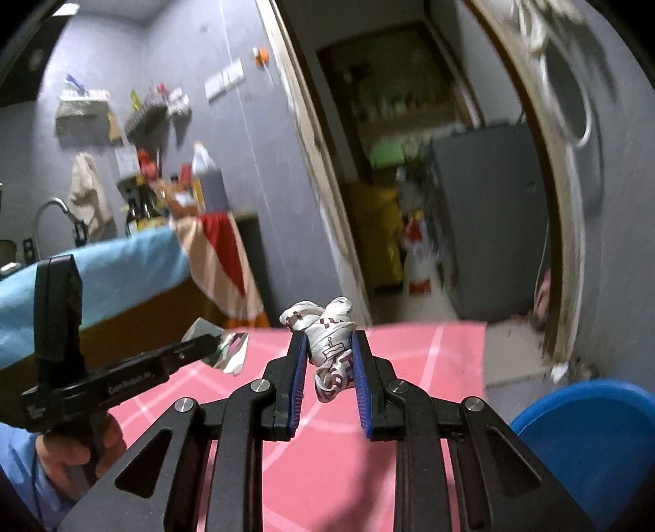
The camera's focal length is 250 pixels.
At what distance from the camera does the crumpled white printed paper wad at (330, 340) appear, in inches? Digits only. 4.5
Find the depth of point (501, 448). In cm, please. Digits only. 4.6
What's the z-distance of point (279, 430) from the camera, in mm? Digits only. 64
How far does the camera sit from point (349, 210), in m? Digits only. 0.759
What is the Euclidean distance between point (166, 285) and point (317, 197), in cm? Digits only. 44.7
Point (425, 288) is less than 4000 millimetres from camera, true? yep
